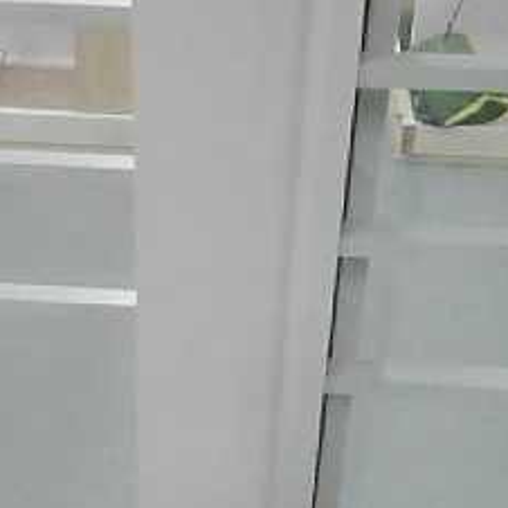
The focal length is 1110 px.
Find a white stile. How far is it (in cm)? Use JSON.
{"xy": [223, 210], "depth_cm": 40.5}
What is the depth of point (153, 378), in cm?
45.0
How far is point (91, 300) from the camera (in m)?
0.48
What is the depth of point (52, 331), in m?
0.49
